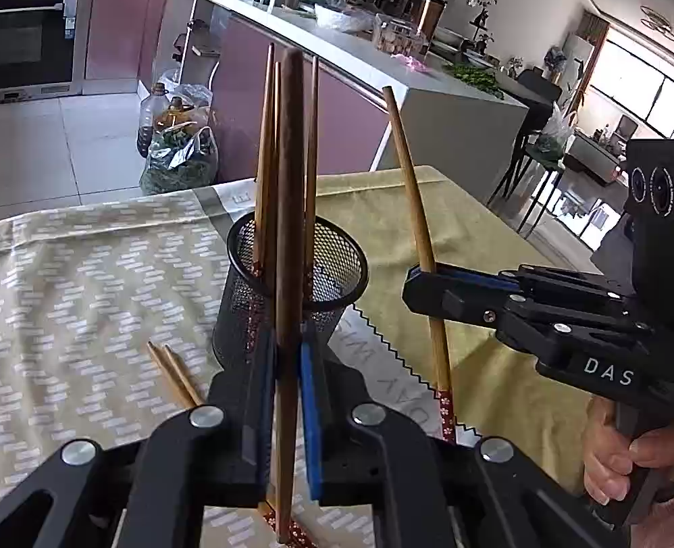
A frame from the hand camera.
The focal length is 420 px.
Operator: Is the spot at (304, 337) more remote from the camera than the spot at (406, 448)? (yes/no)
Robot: Yes.
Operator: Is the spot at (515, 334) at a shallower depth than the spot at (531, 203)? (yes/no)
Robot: Yes.
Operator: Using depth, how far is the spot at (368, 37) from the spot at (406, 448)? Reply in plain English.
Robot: Around 124.2 centimetres.
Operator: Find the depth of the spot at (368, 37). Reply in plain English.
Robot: It's roughly 108.2 centimetres from the lens.
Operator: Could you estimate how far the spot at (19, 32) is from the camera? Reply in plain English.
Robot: I'd estimate 140.2 centimetres.
